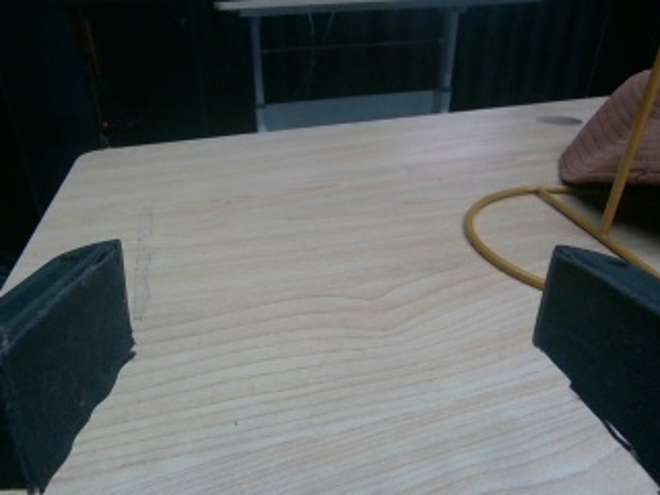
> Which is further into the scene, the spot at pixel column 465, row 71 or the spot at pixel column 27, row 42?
spot at pixel column 465, row 71
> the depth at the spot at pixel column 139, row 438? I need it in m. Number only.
0.160
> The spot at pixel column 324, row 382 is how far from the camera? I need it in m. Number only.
0.186
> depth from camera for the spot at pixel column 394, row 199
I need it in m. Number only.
0.356
